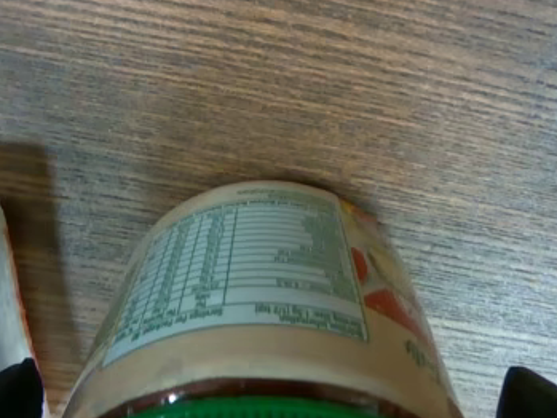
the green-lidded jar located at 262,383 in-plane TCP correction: left 0.0 inches / up 1.1 inches
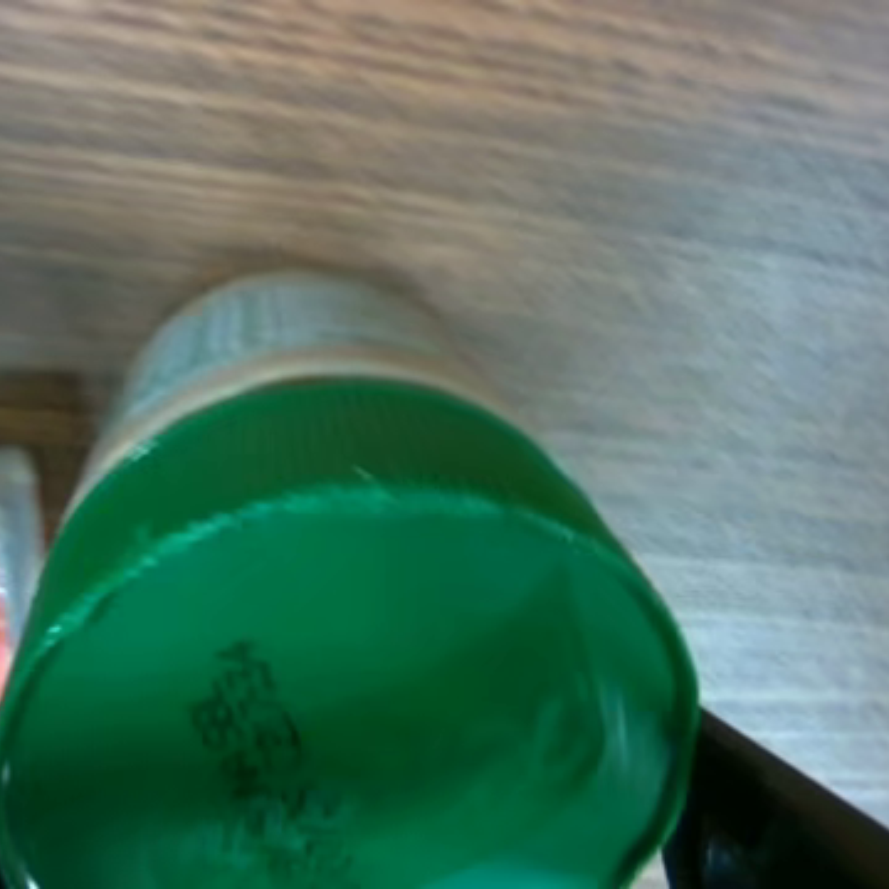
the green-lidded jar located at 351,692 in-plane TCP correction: right 0.0 inches / up 1.0 inches
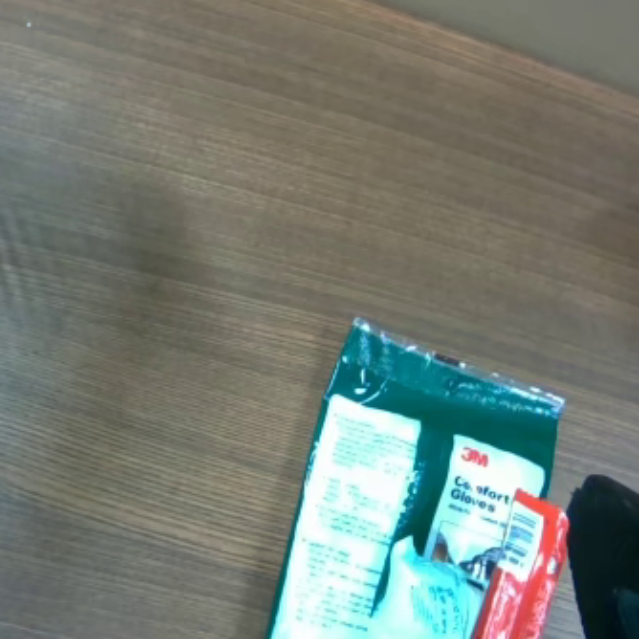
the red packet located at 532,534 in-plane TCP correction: right 6.1 inches / down 7.5 inches
